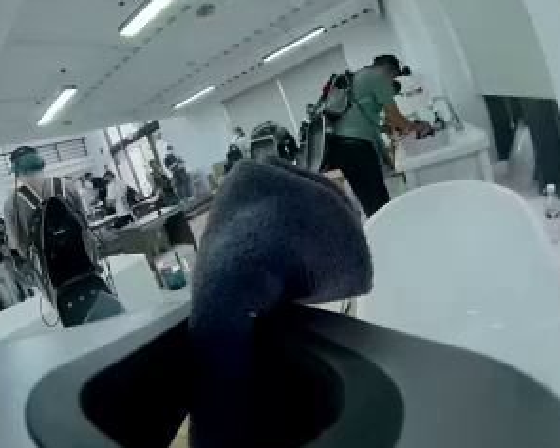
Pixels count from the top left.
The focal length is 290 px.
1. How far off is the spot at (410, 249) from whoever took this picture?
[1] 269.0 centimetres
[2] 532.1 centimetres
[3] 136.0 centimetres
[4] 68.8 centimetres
[3]
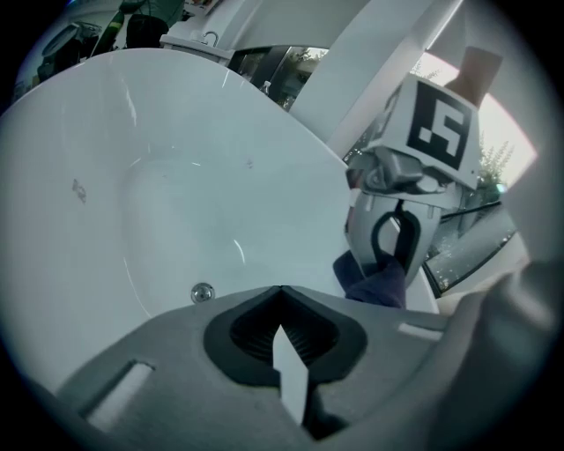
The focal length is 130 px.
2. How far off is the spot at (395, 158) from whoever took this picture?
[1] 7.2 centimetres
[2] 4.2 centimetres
[1]
